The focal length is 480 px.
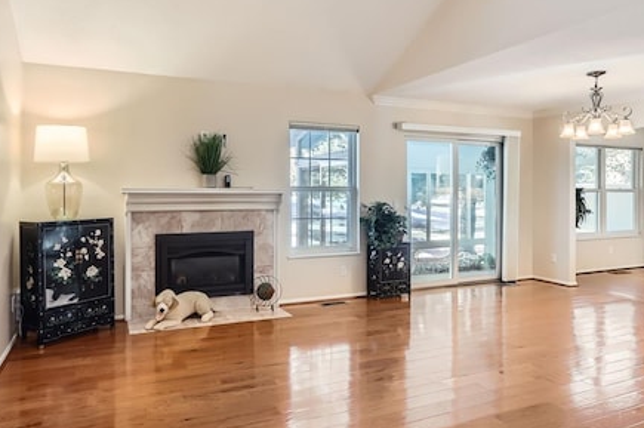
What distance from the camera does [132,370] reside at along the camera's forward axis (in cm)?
336

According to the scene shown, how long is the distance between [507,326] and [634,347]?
995 mm

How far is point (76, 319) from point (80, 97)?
2061 mm

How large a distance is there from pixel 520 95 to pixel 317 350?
3955mm

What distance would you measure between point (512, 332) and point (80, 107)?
14.8ft

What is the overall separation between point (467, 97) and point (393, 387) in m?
3.92

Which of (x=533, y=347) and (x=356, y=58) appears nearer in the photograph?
(x=533, y=347)

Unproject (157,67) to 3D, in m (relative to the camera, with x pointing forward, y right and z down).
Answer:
(4.63, -1.61, -1.44)

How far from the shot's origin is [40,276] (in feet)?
12.3

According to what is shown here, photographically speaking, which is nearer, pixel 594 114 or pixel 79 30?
pixel 79 30

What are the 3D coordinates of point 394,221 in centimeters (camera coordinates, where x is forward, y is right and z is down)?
(561, 84, 8)

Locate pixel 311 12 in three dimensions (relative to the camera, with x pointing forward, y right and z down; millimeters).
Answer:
(4328, -96, -1839)

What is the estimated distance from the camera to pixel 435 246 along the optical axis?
21.0 feet

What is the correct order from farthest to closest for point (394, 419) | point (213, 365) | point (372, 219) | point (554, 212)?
point (554, 212), point (372, 219), point (213, 365), point (394, 419)

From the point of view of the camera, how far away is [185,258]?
4.82 meters

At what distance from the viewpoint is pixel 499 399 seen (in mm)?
2985

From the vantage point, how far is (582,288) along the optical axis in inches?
255

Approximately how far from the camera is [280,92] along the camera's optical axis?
5.29 m

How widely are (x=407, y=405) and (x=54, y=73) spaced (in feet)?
13.6

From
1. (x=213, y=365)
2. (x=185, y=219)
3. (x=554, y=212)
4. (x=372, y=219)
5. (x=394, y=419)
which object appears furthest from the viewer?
(x=554, y=212)

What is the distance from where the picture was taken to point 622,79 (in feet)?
15.9

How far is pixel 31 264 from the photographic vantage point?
3.80 m

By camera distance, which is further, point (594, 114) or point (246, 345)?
point (594, 114)
